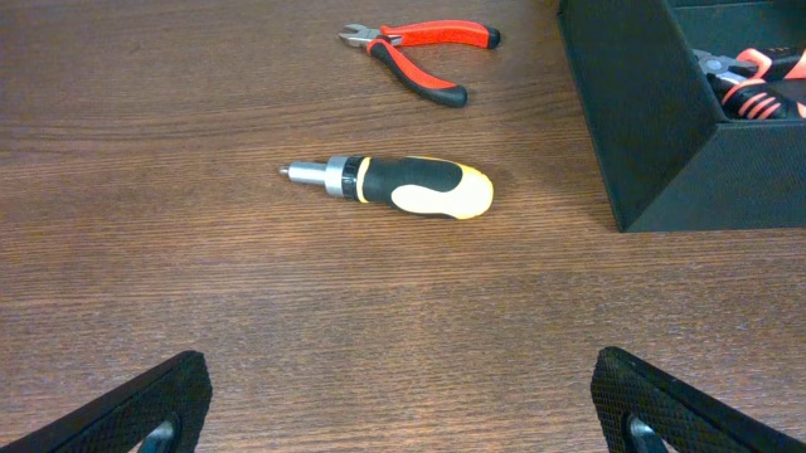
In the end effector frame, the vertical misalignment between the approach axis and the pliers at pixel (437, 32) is 7.0 cm up.
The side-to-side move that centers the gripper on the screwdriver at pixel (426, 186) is 1.1 cm right.
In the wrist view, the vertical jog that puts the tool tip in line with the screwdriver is 0.3 cm up.
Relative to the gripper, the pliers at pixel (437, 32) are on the right.
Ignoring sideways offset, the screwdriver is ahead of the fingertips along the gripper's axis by 11.5 cm.
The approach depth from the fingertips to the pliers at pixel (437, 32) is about 24.0 cm.
